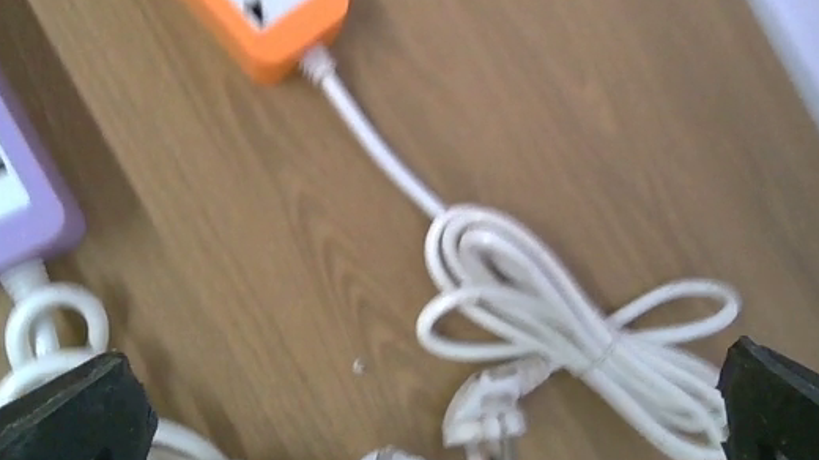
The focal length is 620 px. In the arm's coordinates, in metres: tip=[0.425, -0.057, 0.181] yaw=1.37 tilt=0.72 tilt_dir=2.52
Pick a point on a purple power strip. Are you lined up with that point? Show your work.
Purple power strip: pixel (0, 207)
Where the gripper would land if lowered straight down: (297, 328)
Offset right in the image ≈ -0.103 m
Offset up in the image ≈ 0.043 m
Image right, in the arm's axes = (cos(yaw), sin(yaw)) = (cos(1.37), sin(1.37)) = (0.199, 0.980)
Image up, in the arm's axes = (-sin(yaw), cos(yaw)) = (-0.980, 0.199)
Move = offset right × image right + offset up × image up = -0.103 × (0.199, 0.980) + 0.043 × (-0.980, 0.199) = (-0.063, -0.092) m
Target = tip + move = (0.425, -0.057) + (-0.063, -0.092) = (0.362, -0.149) m
Length of the move = √((-0.063)² + (-0.092)²) = 0.112 m
Lined up (within 0.02 m)? 0.112 ≥ 0.02, so no
